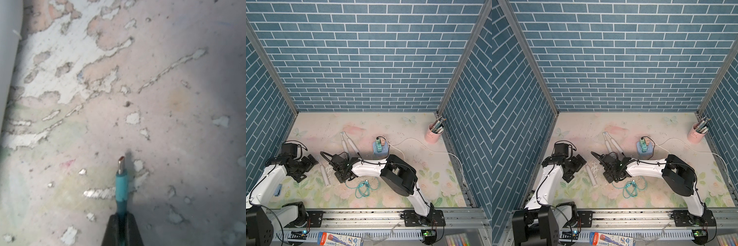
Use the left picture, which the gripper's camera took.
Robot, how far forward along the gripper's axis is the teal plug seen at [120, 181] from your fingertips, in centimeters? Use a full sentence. Ignoring sideways offset, the teal plug seen at [120, 181] is ahead of the fingertips along the gripper's pointing direction by 0.6 cm.
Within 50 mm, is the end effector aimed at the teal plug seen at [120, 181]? yes
